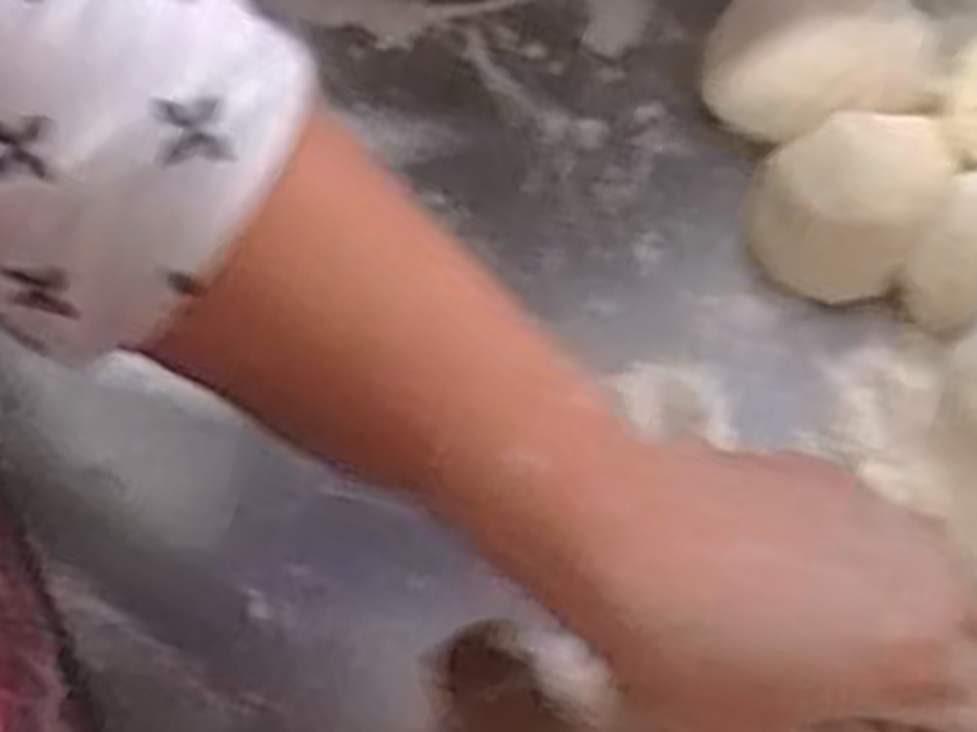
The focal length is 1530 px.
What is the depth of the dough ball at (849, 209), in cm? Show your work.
Edges: (745, 199), (943, 198)
Real size ≈ 5.8 cm
Size in pixels = √((943 − 745)² + (199 − 198)²) = 198 px
Depth = focal length × real size ÷ size in pixels = 1530 × 5.8 ÷ 198 = 44.8 cm
